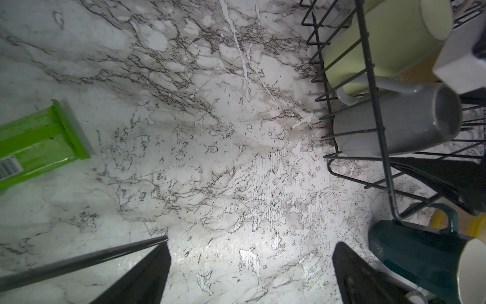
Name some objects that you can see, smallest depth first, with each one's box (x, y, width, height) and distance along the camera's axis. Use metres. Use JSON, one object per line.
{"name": "gray mug", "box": [334, 77, 128, 80], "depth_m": 0.166}
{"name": "light green mug", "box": [324, 0, 129, 95], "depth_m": 0.166}

